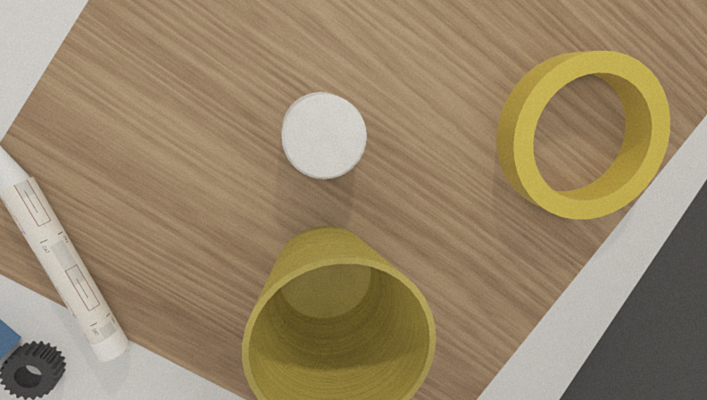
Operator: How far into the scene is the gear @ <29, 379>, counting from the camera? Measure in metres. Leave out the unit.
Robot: 0.301
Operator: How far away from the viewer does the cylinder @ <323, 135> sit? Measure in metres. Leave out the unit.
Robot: 0.267
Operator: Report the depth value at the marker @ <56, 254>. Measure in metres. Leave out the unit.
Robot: 0.274
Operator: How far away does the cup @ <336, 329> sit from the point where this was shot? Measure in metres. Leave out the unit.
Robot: 0.310
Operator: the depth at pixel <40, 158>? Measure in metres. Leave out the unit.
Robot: 0.277
